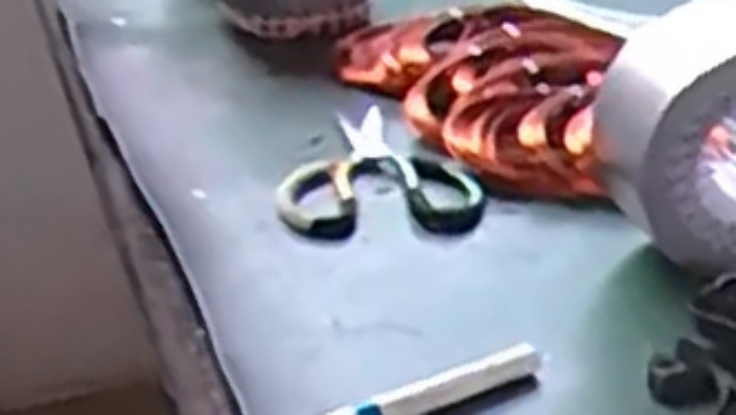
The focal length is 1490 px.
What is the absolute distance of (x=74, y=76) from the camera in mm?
1141

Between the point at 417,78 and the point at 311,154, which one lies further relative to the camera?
the point at 417,78

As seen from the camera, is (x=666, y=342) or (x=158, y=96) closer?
(x=666, y=342)

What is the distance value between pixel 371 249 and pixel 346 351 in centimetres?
14.4

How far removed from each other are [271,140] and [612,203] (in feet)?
0.803

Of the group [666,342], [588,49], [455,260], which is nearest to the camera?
[666,342]

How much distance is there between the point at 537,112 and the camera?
1.031 metres

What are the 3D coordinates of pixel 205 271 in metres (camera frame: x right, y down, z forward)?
(-0.095, 0.037, 0.873)

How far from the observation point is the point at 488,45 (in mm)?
1137

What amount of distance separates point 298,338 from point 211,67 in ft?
1.433

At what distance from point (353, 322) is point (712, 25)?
290 mm

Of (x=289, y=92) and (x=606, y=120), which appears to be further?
(x=289, y=92)

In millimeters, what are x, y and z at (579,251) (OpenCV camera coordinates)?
(134, 28, 947)

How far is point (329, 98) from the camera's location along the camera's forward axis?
1142 millimetres

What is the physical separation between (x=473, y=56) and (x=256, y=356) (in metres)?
0.427

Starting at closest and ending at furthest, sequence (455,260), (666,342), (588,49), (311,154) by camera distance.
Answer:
(666,342)
(455,260)
(311,154)
(588,49)

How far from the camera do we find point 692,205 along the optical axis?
87.3cm

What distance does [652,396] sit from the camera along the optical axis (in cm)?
77.6

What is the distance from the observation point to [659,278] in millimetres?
897

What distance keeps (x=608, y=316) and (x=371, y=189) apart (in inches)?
8.09

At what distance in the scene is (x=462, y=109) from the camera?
106.7 cm

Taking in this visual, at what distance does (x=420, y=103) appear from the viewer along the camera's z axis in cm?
110.0

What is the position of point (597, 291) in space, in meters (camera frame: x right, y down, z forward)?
(0.138, 0.051, 0.896)
